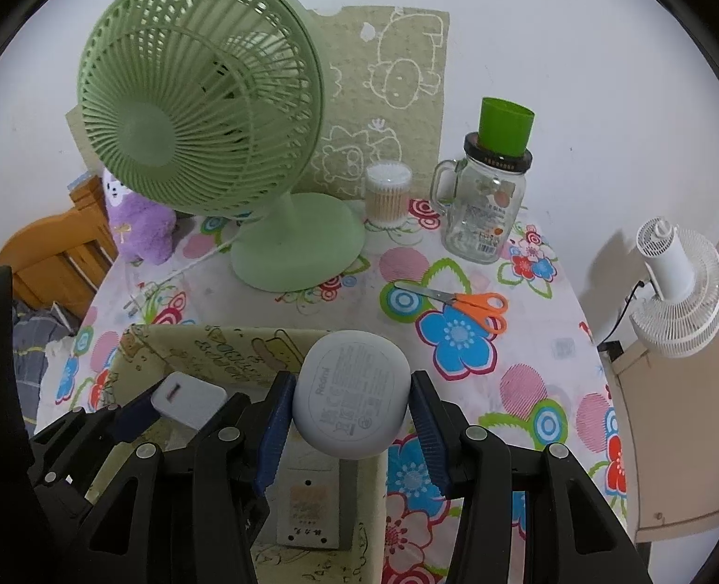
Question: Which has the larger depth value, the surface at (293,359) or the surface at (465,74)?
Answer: surface at (465,74)

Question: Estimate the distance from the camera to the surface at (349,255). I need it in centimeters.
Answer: 33.7

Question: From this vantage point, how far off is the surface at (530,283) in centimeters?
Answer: 31.2

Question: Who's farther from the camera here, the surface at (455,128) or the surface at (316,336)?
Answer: surface at (455,128)

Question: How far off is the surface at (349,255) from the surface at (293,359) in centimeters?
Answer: 18.2

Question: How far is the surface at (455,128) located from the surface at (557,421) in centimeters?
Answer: 37.9

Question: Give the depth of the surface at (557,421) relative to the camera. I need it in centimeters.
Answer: 20.7

